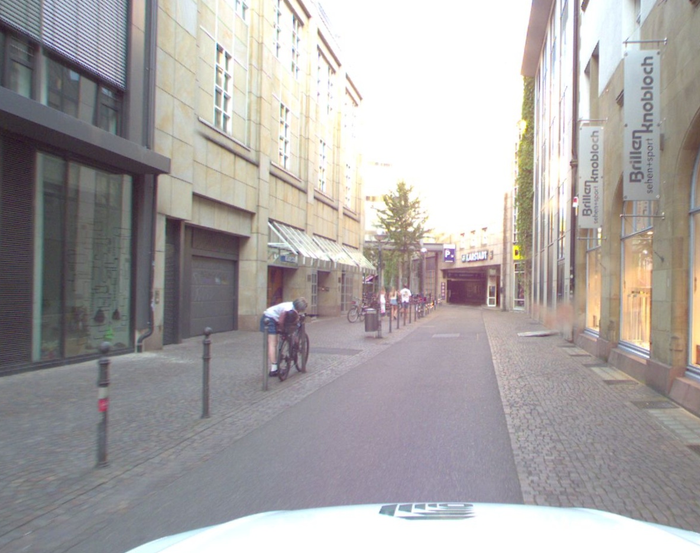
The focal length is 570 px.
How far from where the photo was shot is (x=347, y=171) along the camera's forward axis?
32274 mm

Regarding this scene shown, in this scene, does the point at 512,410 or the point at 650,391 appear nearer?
the point at 512,410

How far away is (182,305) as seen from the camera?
601 inches

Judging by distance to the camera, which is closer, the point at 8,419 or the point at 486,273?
the point at 8,419

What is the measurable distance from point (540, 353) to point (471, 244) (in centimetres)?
3322

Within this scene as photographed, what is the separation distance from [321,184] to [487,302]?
26.4 m

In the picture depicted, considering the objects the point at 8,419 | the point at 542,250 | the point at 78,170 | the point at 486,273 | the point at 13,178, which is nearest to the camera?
the point at 8,419

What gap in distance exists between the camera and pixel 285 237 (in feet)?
75.1

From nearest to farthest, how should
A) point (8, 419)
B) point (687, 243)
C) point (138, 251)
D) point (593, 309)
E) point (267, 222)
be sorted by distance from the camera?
point (8, 419) → point (687, 243) → point (138, 251) → point (593, 309) → point (267, 222)

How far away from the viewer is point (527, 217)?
94.8 ft

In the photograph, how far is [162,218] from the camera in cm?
1394

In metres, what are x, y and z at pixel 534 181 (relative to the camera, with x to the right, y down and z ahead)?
(9.24, -4.64, 27.61)

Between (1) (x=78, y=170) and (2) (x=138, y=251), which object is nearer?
(1) (x=78, y=170)

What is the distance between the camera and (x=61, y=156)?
11514mm

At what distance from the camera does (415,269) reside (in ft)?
205

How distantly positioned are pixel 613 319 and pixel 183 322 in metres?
10.8

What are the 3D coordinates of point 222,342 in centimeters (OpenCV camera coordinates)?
(-329, 174, 1575)

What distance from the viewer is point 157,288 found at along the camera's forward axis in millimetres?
13783

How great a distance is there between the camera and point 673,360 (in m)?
7.28

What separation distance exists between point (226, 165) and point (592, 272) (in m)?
10.8

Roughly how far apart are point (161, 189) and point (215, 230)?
3.99 m

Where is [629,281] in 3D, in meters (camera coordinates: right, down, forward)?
(5.68, 0.10, 11.00)

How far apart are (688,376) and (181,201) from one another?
11904 millimetres
